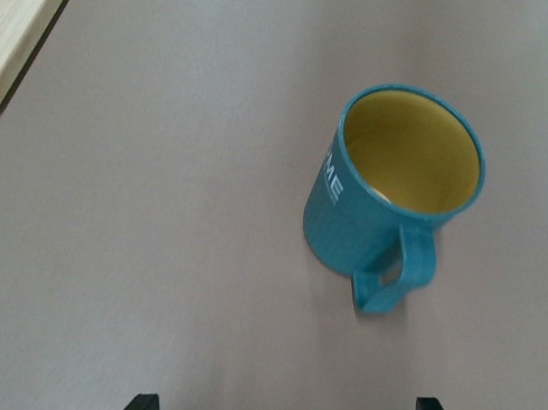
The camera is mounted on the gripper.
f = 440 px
[request] Across and up/down, how far is the point at pixel (0,35) from where the TCP is pointing (cm)?
[reply] left 18.8, then up 18.1
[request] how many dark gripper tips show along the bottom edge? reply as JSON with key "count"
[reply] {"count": 2}
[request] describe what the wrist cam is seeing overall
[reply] A teal mug with a yellow interior and some white lettering sits on a plain greyish surface. A pale wood-looking piece with a dark edge shows in the top left corner. Dark gripper tips just poke in at the bottom edge.
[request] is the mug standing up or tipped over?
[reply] standing upright
